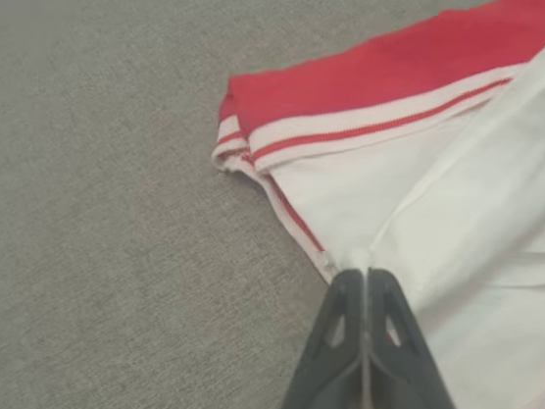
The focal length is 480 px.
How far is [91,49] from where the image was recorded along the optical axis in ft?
0.88

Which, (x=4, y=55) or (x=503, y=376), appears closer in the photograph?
(x=503, y=376)

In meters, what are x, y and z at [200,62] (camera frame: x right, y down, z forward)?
(-0.031, -0.065, 0.240)

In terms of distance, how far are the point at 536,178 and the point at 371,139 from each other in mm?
65

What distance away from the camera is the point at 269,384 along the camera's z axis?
0.504 ft

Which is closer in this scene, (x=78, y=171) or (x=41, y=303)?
(x=41, y=303)

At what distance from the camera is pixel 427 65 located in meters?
0.18

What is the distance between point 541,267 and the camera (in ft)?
0.45

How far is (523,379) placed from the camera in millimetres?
130

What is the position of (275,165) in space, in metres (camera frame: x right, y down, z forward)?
(0.002, -0.014, 0.180)

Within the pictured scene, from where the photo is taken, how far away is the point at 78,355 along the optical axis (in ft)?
0.58

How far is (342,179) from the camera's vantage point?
17.1cm

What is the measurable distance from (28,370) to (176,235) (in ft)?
0.22

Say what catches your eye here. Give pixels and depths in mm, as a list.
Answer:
- white shoulder strap (521, 159): 123 mm

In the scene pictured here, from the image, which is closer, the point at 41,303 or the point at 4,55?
the point at 41,303

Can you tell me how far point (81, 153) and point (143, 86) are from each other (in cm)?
4.1

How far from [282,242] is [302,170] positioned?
0.03m

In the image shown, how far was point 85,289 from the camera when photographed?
188mm
